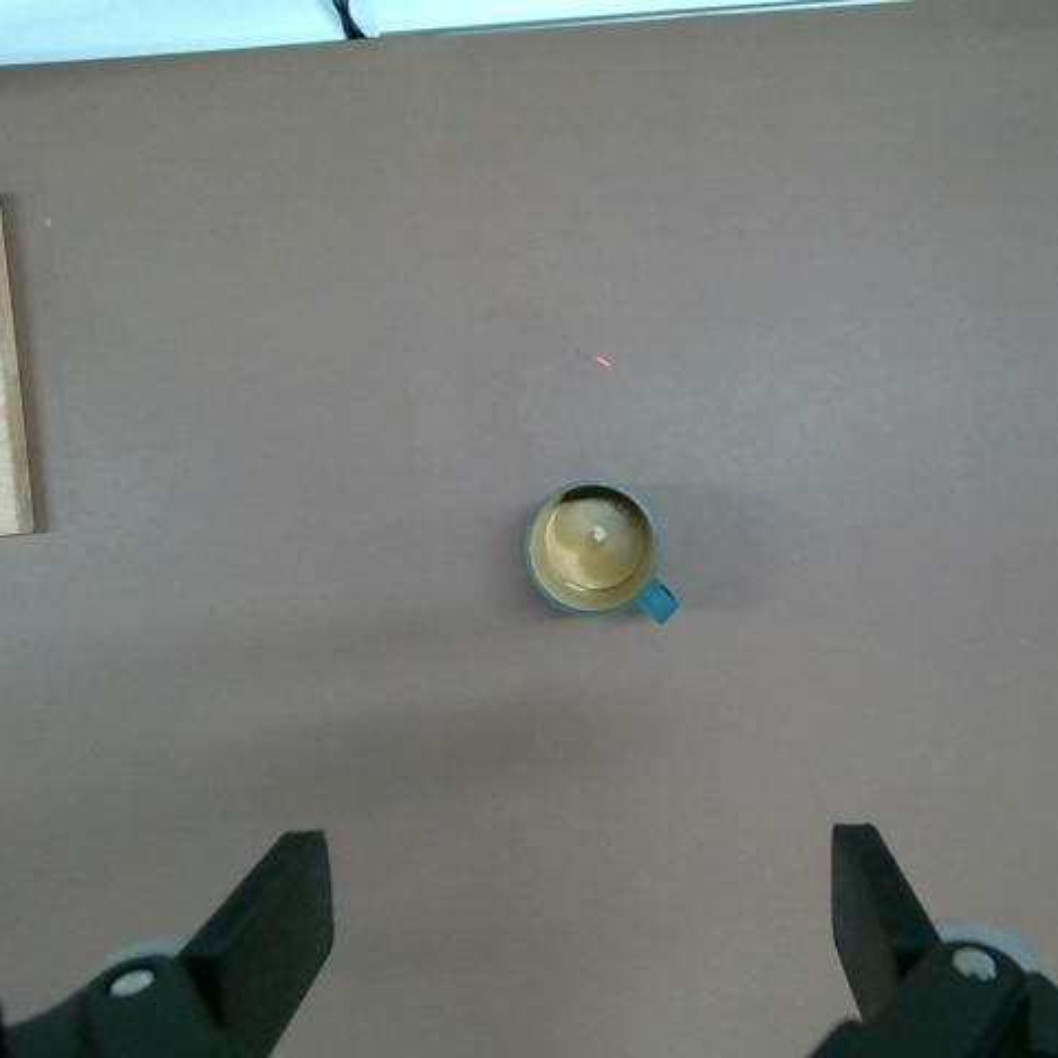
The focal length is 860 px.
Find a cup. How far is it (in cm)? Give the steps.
Pixel: (591, 541)
Endpoints: (526, 540), (660, 555)
Span in pixels = sqrt((660 - 526)^2 + (555 - 540)^2) = 135 px
Physical span: about 9.5 cm
Distance = focal length * physical span / span in pixels = 860 * 9.5 / 135 = 60.5 cm
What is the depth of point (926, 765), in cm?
63.2
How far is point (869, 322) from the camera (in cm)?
62.1
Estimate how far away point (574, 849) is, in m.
0.631
